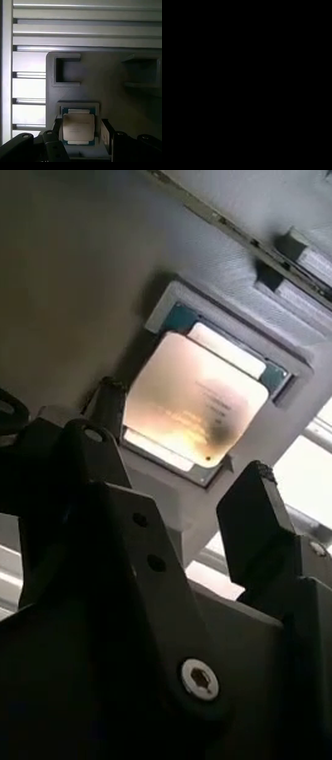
### Depth to the surface at (138,52), please.
Maybe 19.9cm.

### Along the viewing direction, how far away is the surface at (153,107)?
It's 19.7cm away.

### How far away does the surface at (25,25) sit from the point where this was shot?
19.0cm from the camera.

### How far away from the viewer does the cpu @ (78,127) sit?
17.8cm, roughly.

### Given 40cm, is the surface at (9,7) nearer the camera than that? Write 1 for yes and 0 for no.
1

### From the surface at (153,107), how far is the surface at (25,25)?
Around 22.0cm.

### distance camera the surface at (27,98)
19.5cm.

